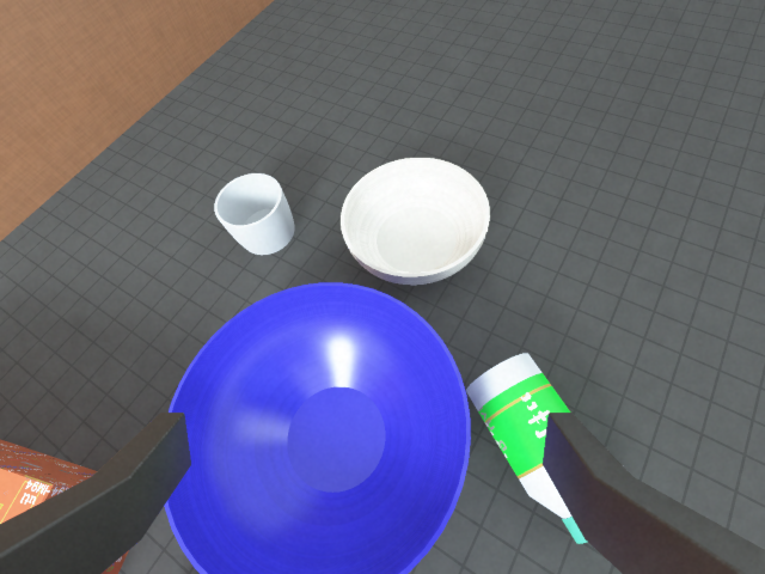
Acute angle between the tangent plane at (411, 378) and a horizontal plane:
43°
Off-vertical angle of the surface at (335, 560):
43°
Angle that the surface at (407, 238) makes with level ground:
0°
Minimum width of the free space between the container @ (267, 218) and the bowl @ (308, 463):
3.3 inches
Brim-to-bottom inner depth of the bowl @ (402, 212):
1.4 inches
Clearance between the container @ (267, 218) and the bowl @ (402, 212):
2.0 inches
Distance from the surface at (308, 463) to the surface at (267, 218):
7.5 inches
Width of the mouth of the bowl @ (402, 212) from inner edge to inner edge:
4.5 inches
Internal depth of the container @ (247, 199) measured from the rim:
1.6 inches
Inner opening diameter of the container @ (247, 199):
2.1 inches
